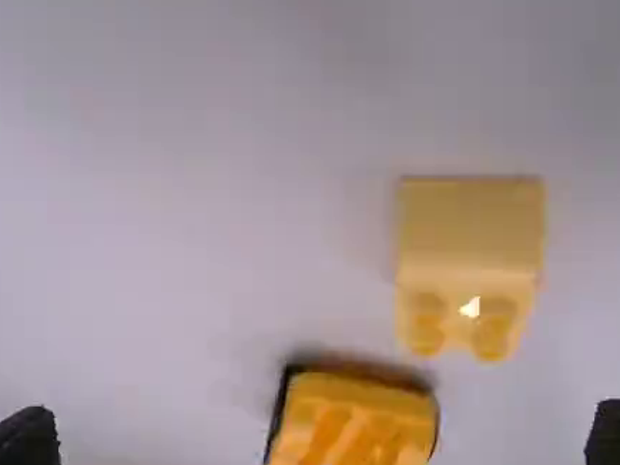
**Estimate how far from the lens the spot at (119, 80) is.
1: 243 millimeters
2: 117 millimeters**
2

**What's the range from the camera to the spot at (290, 190)?
1: 251 millimeters
2: 138 millimeters**
2

**The spot at (7, 330) nearer to the lens than the spot at (409, 179)?
1: Yes
2: No**
2

